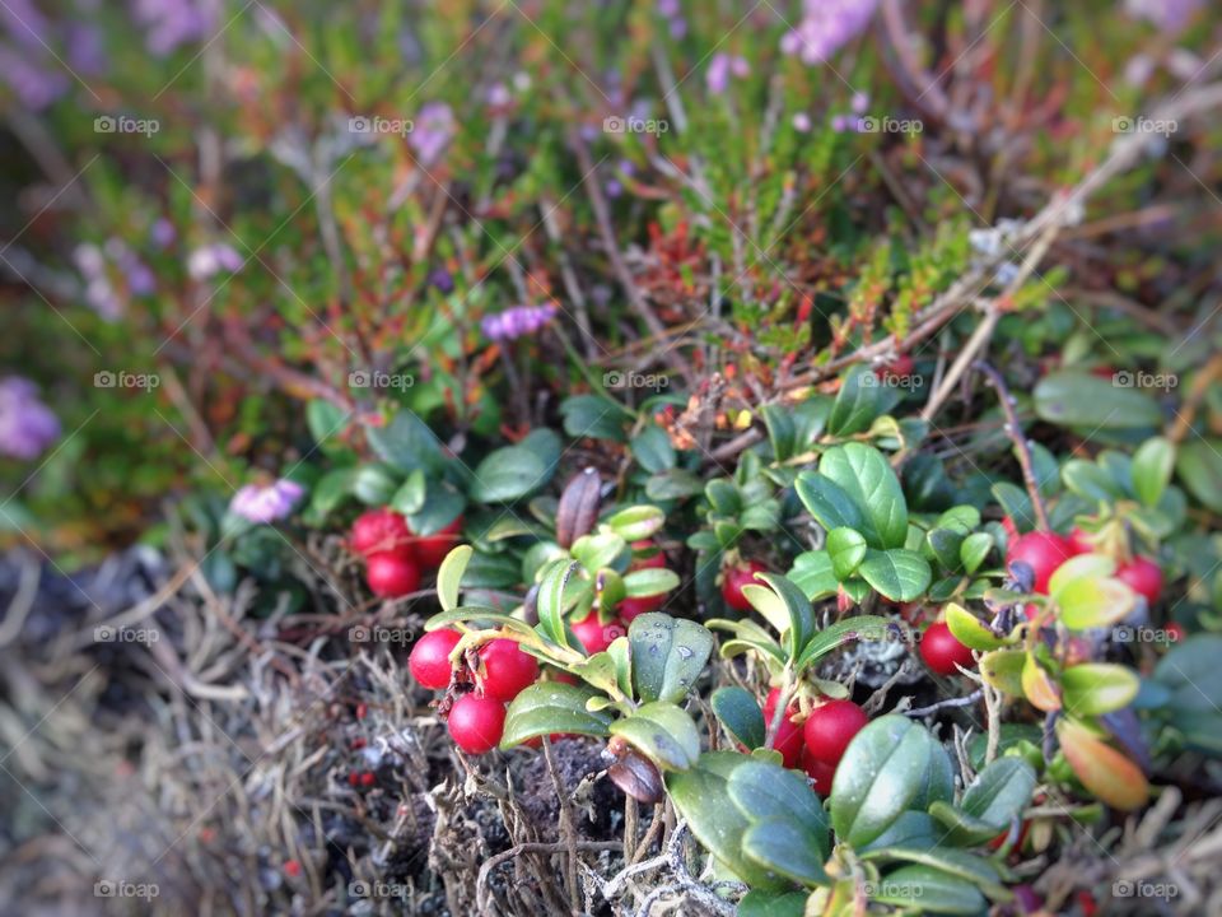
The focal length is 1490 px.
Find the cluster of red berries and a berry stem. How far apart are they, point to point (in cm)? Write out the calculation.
Cluster of red berries: pixel (1073, 545), depth ≈ 21.2 cm
Berry stem: pixel (1017, 442), depth ≈ 22.3 cm
Offset across the image ≈ 1.6 cm
Depth offset = 22.3 − 21.2 = 1.1 cm
Total distance = √(offset across the image² + depth offset²) = √(1.6² + 1.1²) = 1.9 cm
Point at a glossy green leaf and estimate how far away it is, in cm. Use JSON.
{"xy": [878, 777], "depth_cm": 17.2}
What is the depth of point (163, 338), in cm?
32.8
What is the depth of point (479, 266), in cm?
28.8
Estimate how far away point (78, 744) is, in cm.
27.7
